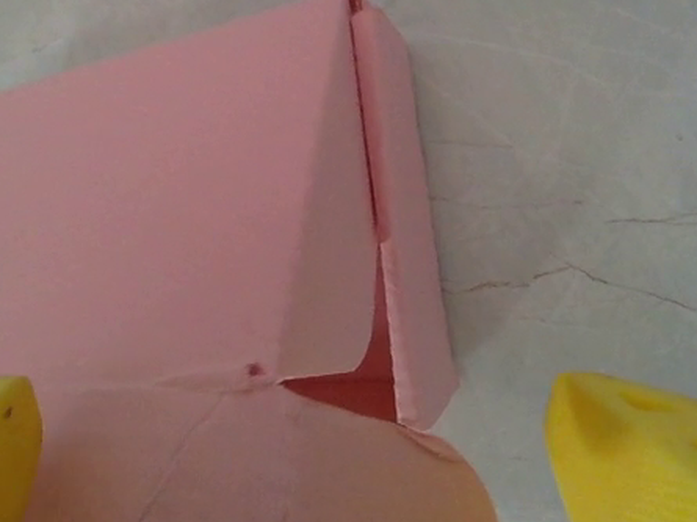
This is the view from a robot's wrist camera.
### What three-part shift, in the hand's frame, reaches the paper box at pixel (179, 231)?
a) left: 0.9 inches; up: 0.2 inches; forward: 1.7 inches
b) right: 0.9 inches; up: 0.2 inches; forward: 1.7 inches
a

